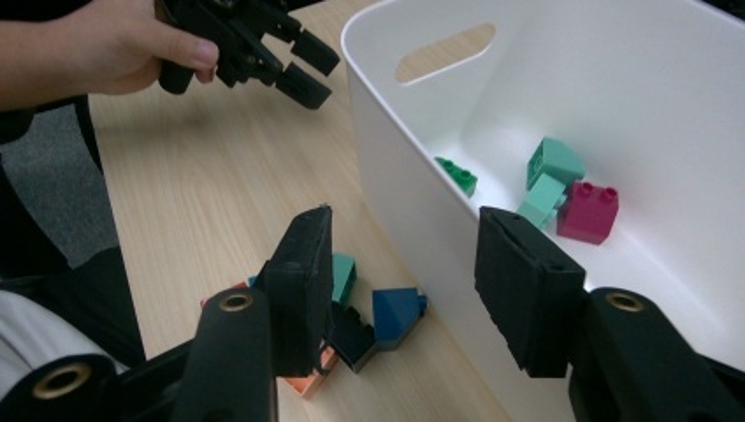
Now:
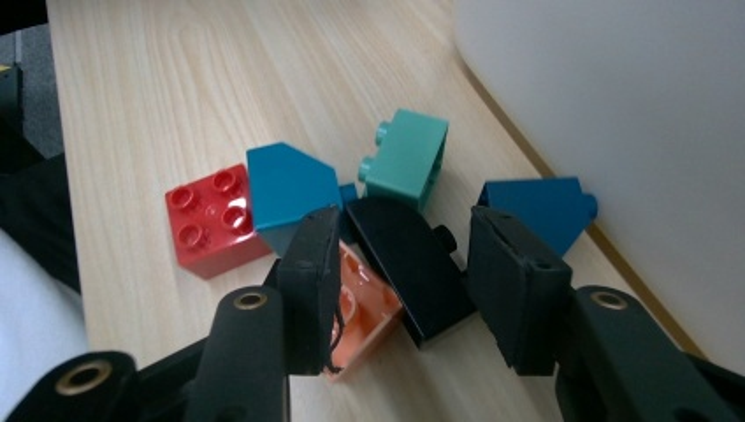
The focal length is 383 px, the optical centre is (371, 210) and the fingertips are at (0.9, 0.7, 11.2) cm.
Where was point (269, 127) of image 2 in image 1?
[257, 252]
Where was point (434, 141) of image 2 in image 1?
[348, 269]
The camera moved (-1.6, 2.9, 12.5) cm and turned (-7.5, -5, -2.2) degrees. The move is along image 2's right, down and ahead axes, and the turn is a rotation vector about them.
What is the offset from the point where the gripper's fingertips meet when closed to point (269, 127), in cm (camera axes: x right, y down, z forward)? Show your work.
Same point in image 1: (257, 252)
Lens distortion: small
Corrected for the turn = (257, 252) rotated by (7.5, 5, 2.2) degrees = (293, 198)
Parallax in y = 198 - 127 = 71 px
Pixels from centre = 198 - 210 = -12 px
Depth = (focal length * move down - pixels from centre * move ahead) / parallax = (383 * 2.9 - (-12) * 12.5) / 71 = (1110.7 - (-150)) / 71 = 1260.7 / 71 = 17.8 cm
Right of the camera = (x - centre x) * depth / focal length = (269 - 371) * 17.8 / 383 = -4.7 cm
Down from the camera = (y - centre y) * depth / focal length = (127 - 210) * 17.8 / 383 = -3.9 cm
Offset = (right, down, depth) - fingertips = (-4.7, -3.9, 17.8) - (0.9, 0.7, 11.2) = (-5.6, -4.6, 6.6) cm
Between the fingers? no
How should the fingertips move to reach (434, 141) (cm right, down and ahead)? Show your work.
Same point in image 1: (348, 269)
Lens distortion: small
Corrected for the turn = (348, 269) rotated by (7.5, 5, 2.2) degrees = (380, 218)
Parallax in y = 218 - 141 = 77 px
Pixels from centre = 218 - 210 = 8 px
Depth = (focal length * move down - pixels from centre * move ahead) / parallax = (383 * 2.9 - 8 * 12.5) / 77 = (1110.7 - 100) / 77 = 1010.7 / 77 = 13.1 cm
Right of the camera = (x - centre x) * depth / focal length = (434 - 371) * 13.1 / 383 = 2.2 cm
Down from the camera = (y - centre y) * depth / focal length = (141 - 210) * 13.1 / 383 = -2.4 cm
Offset = (right, down, depth) - fingertips = (2.2, -2.4, 13.1) - (0.9, 0.7, 11.2) = (1.3, -3.1, 1.9) cm
Between the fingers? no
